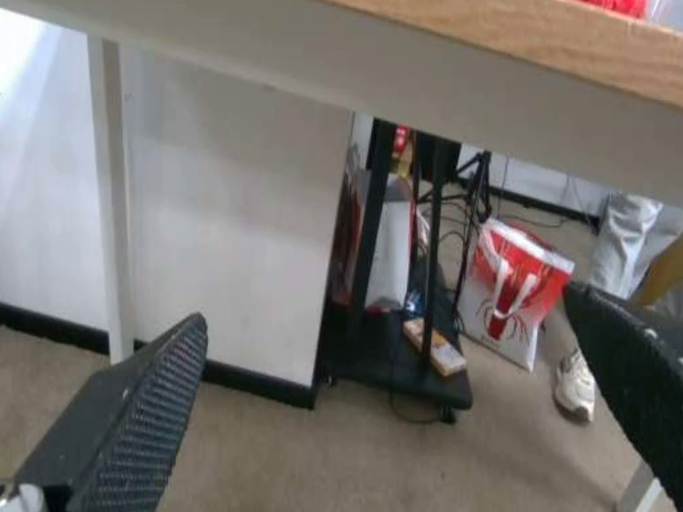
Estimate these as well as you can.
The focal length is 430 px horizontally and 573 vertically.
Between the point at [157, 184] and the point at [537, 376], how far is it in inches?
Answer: The distance is about 46.5 inches.
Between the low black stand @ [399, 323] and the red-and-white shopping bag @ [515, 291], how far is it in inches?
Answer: The distance is about 14.9 inches.
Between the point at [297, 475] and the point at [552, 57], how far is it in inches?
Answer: The distance is about 33.0 inches.
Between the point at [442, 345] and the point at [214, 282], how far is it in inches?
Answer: The distance is about 24.5 inches.
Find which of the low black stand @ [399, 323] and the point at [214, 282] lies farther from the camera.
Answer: The low black stand @ [399, 323], by depth.
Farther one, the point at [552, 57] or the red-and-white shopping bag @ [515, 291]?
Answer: The red-and-white shopping bag @ [515, 291] is farther.
